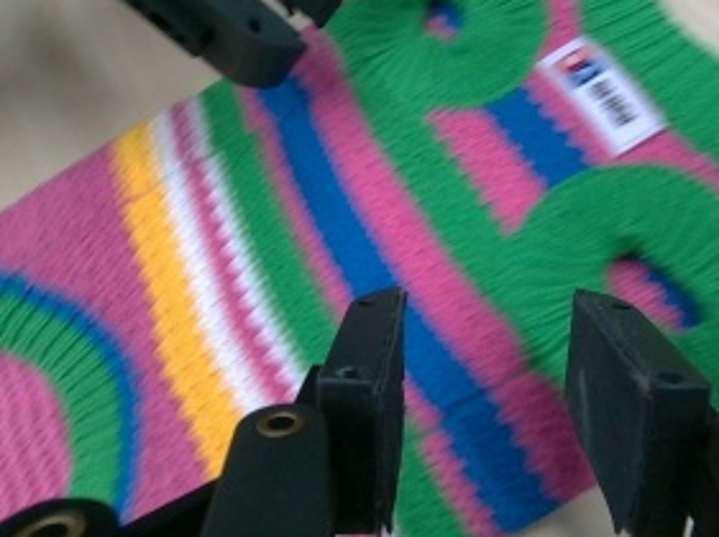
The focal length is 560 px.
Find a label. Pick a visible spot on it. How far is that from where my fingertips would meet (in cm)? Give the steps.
Where the fingertips would meet: at (475, 323), depth ≈ 11.2 cm
Label: at (602, 93), depth ≈ 15.2 cm
Ahead = object depth - fingertip depth = 15.2 - 11.2 = 4.0 cm
Right of the fingertips ≈ 3.8 cm
Down from the fingertips ≈ -6.1 cm
Straight-line distance = √(ahead² + right² + down²) = √(4.0² + 3.8² + (-6.1)²) = 8.2 cm
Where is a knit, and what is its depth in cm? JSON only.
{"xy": [126, 315], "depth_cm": 16.5}
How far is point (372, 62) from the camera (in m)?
0.17
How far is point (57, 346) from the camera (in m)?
0.17
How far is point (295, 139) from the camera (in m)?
0.17
